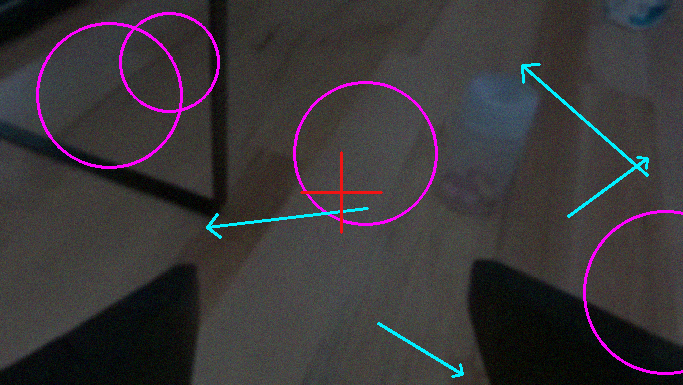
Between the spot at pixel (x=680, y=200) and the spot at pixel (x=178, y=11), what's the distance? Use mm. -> 349mm
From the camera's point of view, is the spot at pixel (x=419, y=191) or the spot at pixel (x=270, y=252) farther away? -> The spot at pixel (x=419, y=191)
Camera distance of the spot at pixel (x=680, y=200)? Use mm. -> 329mm
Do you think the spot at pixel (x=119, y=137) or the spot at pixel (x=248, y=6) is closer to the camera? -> The spot at pixel (x=119, y=137)
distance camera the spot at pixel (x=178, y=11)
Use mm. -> 429mm
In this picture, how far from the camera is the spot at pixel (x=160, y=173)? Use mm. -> 287mm
